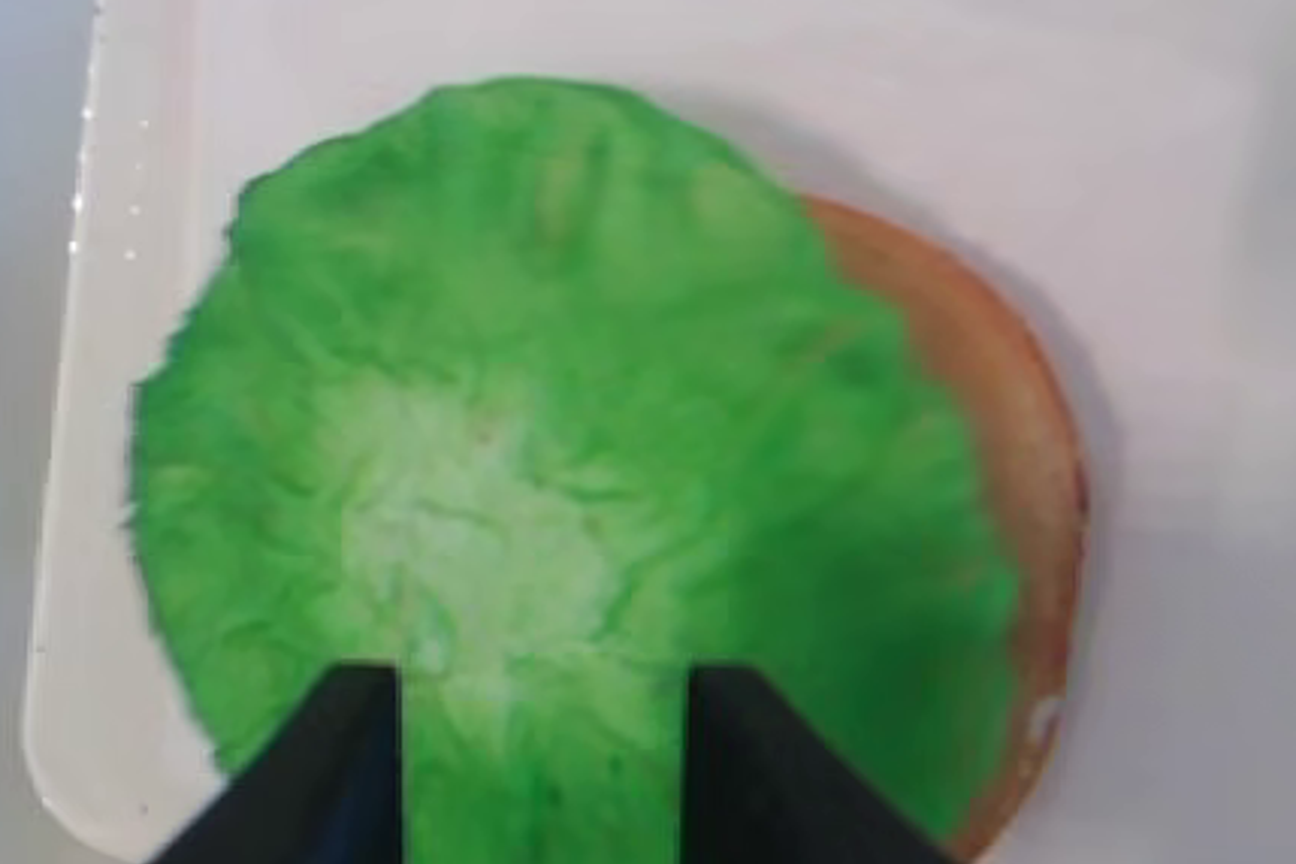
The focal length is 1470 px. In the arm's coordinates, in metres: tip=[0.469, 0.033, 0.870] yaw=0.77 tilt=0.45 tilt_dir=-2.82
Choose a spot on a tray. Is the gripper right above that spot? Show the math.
Tray: pixel (25, 687)
Where the gripper would land: (746, 579)
Error right in the image ≈ -0.134 m
Error up in the image ≈ -0.041 m
Image right, in the arm's axes = (cos(yaw), sin(yaw)) = (cos(0.77), sin(0.77)) = (0.718, 0.696)
Image up, in the arm's axes = (-sin(yaw), cos(yaw)) = (-0.696, 0.718)
Move = error right × image right + error up × image up = -0.134 × (0.718, 0.696) + (-0.041) × (-0.696, 0.718) = (-0.068, -0.123) m
Target = tip + move = (0.469, 0.033) + (-0.068, -0.123) = (0.401, -0.090) m
Distance to move = √((-0.068)² + (-0.123)²) = 0.141 m
Lined up (within 0.02 m)? 0.141 ≥ 0.02, so no
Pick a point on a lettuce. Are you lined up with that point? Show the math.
Lettuce: pixel (566, 521)
Where the gripper would land: (746, 579)
Error right in the image ≈ -0.026 m
Error up in the image ≈ 0.004 m
Image right, in the arm's axes = (cos(yaw), sin(yaw)) = (cos(0.77), sin(0.77)) = (0.718, 0.696)
Image up, in the arm's axes = (-sin(yaw), cos(yaw)) = (-0.696, 0.718)
Move = error right × image right + error up × image up = -0.026 × (0.718, 0.696) + 0.004 × (-0.696, 0.718) = (-0.021, -0.015) m
Target = tip + move = (0.469, 0.033) + (-0.021, -0.015) = (0.448, 0.018) m
Distance to move = √((-0.021)² + (-0.015)²) = 0.026 m
Lined up (within 0.02 m)? 0.026 ≥ 0.02, so no
